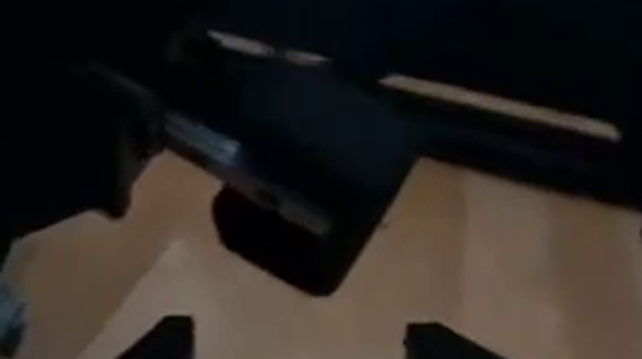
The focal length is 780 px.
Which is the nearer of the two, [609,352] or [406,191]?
[609,352]

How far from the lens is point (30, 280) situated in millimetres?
301

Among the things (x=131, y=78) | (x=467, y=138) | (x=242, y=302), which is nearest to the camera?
(x=131, y=78)

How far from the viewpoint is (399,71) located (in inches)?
24.69

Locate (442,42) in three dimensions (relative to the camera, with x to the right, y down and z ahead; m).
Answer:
(0.089, -0.103, 0.614)

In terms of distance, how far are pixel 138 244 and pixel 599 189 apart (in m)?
0.306

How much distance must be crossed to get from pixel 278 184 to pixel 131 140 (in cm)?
3.5

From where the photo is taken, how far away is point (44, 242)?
33.0 cm

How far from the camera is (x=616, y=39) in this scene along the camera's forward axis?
0.580 meters

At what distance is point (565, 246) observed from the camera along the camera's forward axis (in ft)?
1.463

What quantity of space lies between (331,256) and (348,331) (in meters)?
0.128

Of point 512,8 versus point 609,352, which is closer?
point 609,352

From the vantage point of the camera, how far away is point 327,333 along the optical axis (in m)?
0.314

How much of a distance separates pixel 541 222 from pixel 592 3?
192 millimetres

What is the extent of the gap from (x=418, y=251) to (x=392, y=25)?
0.871ft

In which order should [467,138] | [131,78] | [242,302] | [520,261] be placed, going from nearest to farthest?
[131,78]
[242,302]
[520,261]
[467,138]

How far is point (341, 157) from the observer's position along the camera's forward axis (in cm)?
16.5

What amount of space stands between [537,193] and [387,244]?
15.3 cm

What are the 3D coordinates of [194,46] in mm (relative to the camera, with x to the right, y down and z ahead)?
(-31, -32, 188)

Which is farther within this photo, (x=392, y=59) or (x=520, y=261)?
(x=392, y=59)

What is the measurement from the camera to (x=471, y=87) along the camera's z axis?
2.039 feet

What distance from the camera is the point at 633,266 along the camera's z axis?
0.443 metres

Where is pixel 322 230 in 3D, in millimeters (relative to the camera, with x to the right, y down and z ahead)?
(0, 12, 183)
